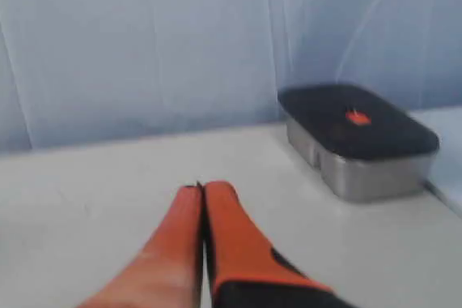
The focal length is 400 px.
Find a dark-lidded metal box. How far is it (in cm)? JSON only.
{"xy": [357, 139], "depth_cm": 51.0}
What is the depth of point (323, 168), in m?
0.547
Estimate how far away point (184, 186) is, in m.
0.558
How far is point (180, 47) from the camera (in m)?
0.711
